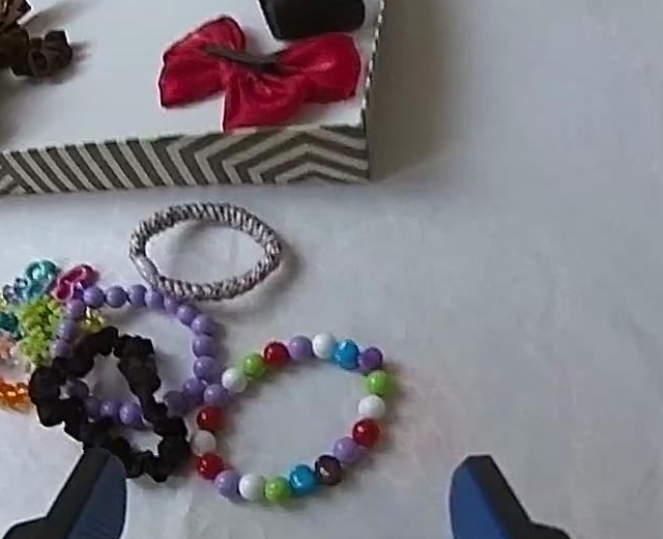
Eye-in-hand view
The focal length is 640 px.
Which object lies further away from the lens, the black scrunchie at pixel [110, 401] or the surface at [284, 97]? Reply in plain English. Of the black scrunchie at pixel [110, 401] and the surface at [284, 97], the more distant from the viewpoint is the surface at [284, 97].
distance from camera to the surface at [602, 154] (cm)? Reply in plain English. Along the camera's viewing axis, the surface at [602, 154] is 26.7 cm out.
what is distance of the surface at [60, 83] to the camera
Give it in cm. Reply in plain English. The estimated depth of the surface at [60, 83] from the camera is 35.5 cm.
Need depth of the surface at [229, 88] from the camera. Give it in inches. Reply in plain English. In this image, the depth of the surface at [229, 88] is roughly 12.0 in.
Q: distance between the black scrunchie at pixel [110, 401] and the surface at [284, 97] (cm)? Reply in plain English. The distance from the black scrunchie at pixel [110, 401] to the surface at [284, 97] is 15.9 cm.
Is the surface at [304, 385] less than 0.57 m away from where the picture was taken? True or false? true
